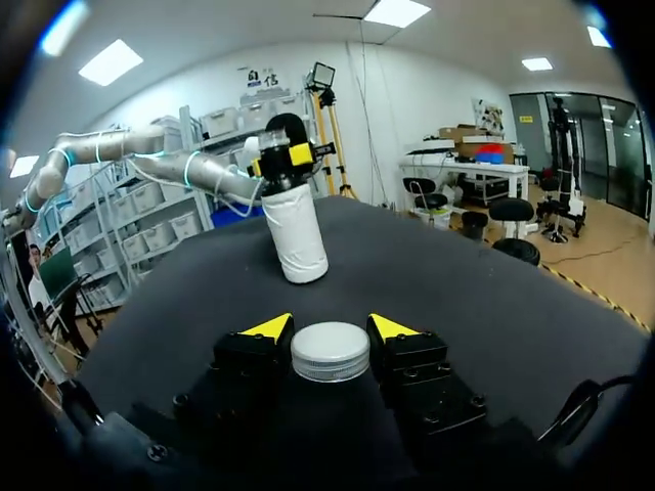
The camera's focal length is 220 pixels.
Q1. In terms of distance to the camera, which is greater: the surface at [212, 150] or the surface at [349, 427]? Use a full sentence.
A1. Checking the surface at [212, 150] against the surface at [349, 427], the farther from the camera turns out to be the surface at [212, 150].

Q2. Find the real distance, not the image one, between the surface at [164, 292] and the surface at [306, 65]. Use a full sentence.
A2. Between the surface at [164, 292] and the surface at [306, 65], the distance is 2.4 m.

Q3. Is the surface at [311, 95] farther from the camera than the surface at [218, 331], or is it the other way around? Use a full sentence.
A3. Between the surface at [311, 95] and the surface at [218, 331], the one lying at greater depth is the surface at [311, 95].

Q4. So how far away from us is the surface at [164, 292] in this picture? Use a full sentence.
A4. The camera sees the surface at [164, 292] at a depth of 0.3 m.

